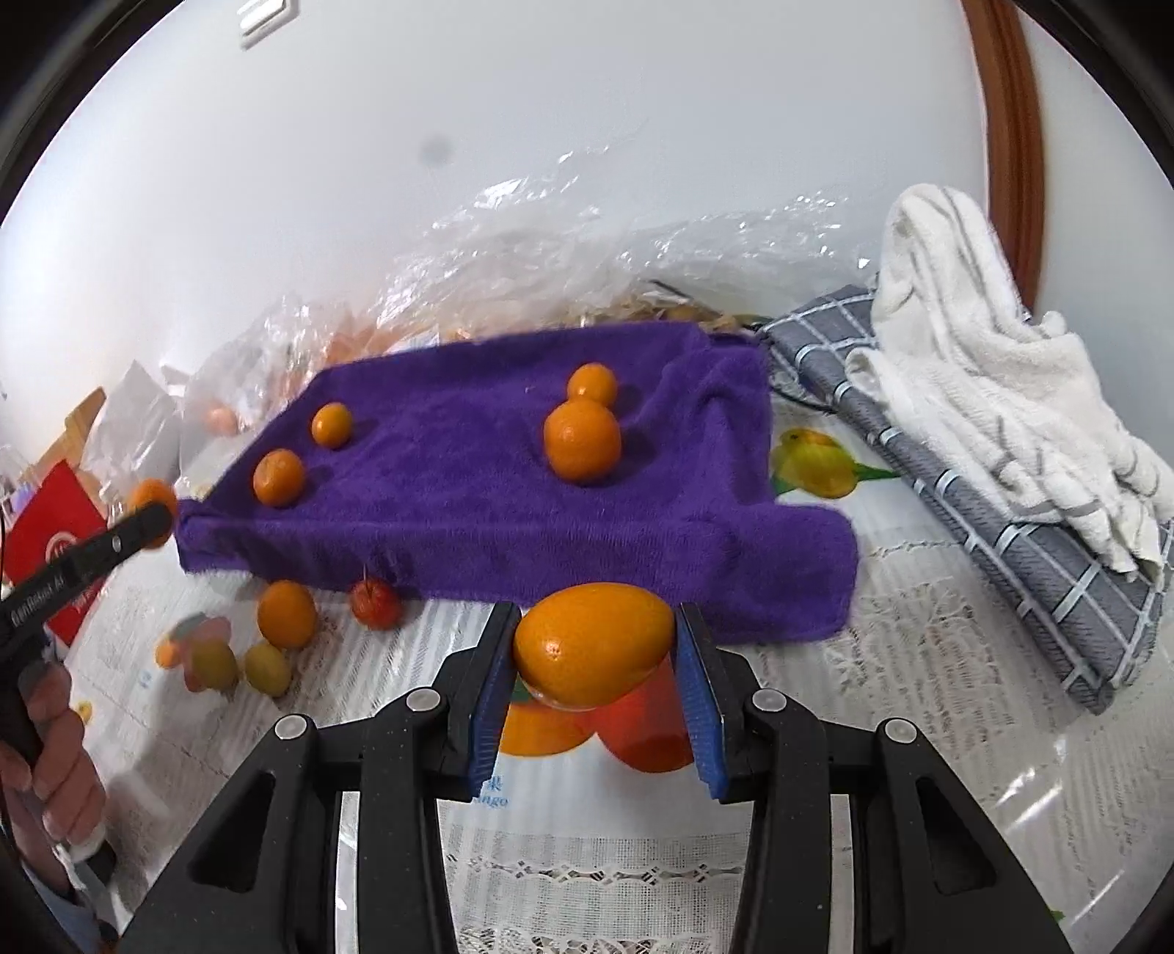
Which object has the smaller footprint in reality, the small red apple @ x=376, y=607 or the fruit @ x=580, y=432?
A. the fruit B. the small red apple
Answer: B. the small red apple
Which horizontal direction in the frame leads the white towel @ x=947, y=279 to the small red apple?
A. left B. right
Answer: A. left
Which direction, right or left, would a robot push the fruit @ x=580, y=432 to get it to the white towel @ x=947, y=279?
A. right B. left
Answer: A. right
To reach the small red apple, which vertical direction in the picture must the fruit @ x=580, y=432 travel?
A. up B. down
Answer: B. down
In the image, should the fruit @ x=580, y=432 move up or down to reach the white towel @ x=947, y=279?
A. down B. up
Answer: B. up
